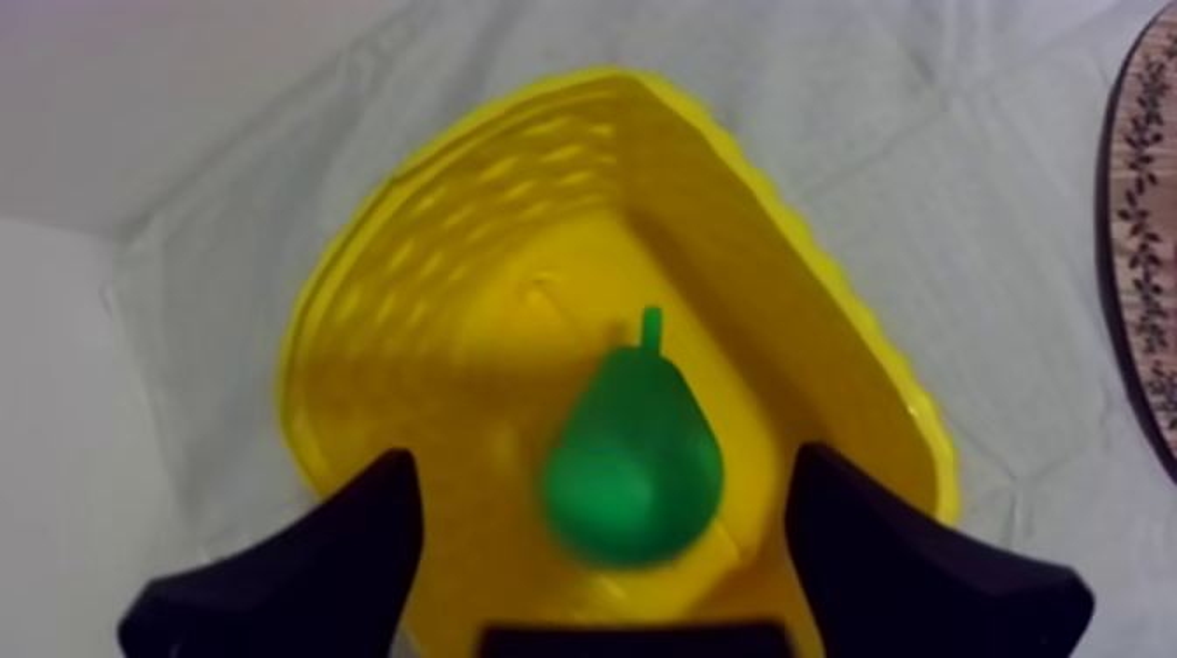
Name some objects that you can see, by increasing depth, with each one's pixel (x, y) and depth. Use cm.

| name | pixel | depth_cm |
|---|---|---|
| brown patterned placemat | [1137, 182] | 25.3 |
| yellow plastic basket | [456, 322] | 33.8 |

